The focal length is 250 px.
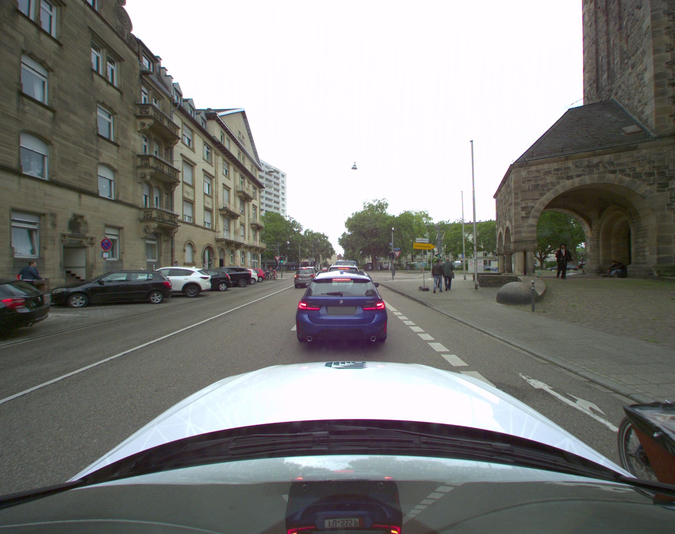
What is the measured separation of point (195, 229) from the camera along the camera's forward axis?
24714 mm

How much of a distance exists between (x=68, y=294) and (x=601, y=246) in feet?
91.8

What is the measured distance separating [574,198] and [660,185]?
14.0 ft

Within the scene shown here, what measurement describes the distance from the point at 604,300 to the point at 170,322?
44.5 feet

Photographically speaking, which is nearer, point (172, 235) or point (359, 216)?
point (172, 235)

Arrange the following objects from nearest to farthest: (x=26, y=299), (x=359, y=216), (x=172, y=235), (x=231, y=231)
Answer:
1. (x=26, y=299)
2. (x=172, y=235)
3. (x=231, y=231)
4. (x=359, y=216)

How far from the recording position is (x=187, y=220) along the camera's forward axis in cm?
2383

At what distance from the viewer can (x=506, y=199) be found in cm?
1602

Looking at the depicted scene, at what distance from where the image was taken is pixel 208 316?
8392 mm

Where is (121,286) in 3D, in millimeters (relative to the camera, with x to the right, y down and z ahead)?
(-9385, 895, 10731)

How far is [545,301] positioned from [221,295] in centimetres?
1632

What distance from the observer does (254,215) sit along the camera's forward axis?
42.3 metres

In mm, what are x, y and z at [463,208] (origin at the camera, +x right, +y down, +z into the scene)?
(10749, -4949, 22329)

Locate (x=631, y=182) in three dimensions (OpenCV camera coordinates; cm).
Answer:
(1359, -384, 1189)

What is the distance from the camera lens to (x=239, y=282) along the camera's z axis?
20594 millimetres

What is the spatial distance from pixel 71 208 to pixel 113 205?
2.62 meters

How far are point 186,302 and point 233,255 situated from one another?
22487 mm

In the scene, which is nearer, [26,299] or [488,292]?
[26,299]

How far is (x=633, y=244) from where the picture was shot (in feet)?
43.1

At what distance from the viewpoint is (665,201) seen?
450 inches

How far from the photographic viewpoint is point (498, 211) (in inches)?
764

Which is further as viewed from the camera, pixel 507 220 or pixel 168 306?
pixel 507 220

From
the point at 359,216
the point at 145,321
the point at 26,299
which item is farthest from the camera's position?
the point at 359,216
